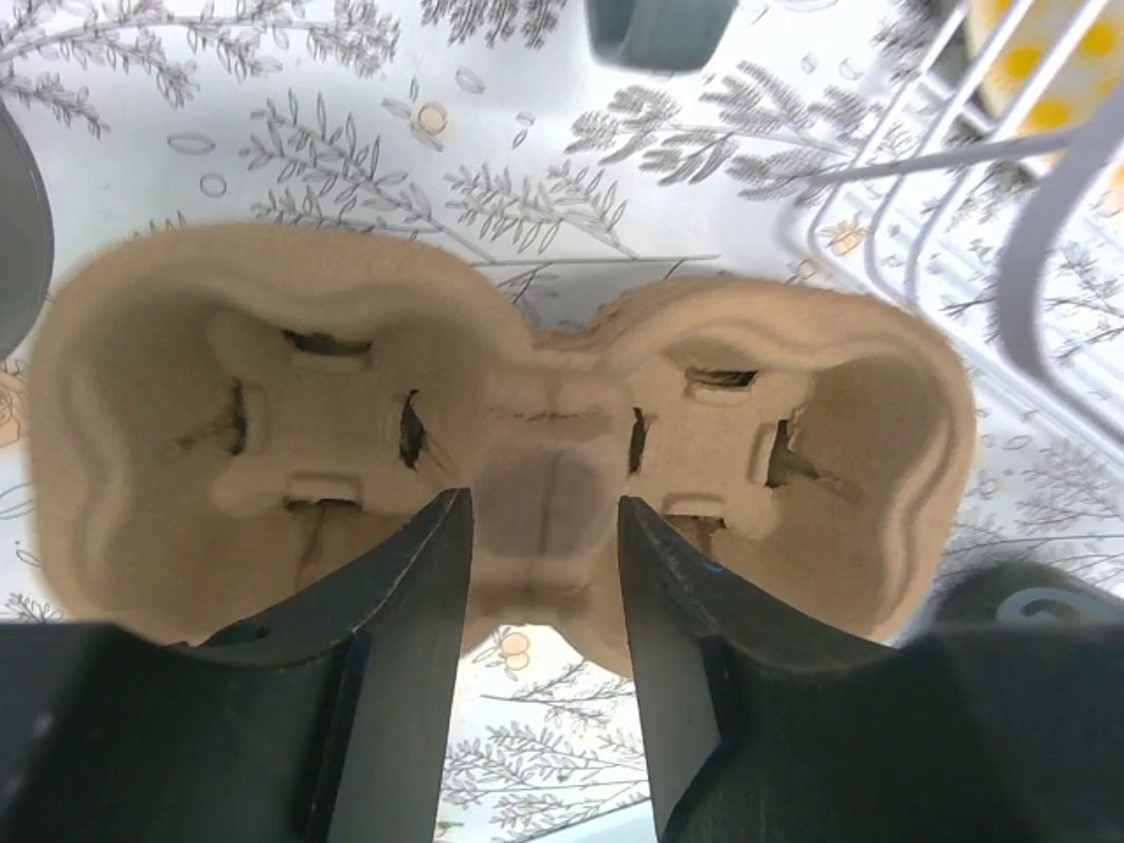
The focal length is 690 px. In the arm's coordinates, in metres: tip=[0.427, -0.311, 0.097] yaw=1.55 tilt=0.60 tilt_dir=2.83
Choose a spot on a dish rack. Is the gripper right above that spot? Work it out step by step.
Dish rack: pixel (1031, 317)
Going straight down, the gripper lands at: (535, 494)
Error right in the picture ≈ 0.069 m
Error up in the picture ≈ 0.047 m
Picture right, in the arm's axes = (cos(yaw), sin(yaw)) = (cos(1.55), sin(1.55)) = (0.021, 1.000)
Picture up, in the arm's axes = (-sin(yaw), cos(yaw)) = (-1.000, 0.021)
Move = error right · picture right + error up · picture up = 0.069 · (0.021, 1.000) + 0.047 · (-1.000, 0.021) = (-0.046, 0.070) m
New position = tip + move = (0.427, -0.311) + (-0.046, 0.070) = (0.381, -0.241) m
Length of the move = √((-0.046)² + 0.070²) = 0.084 m
Lined up (within 0.02 m)? 0.084 ≥ 0.02, so no
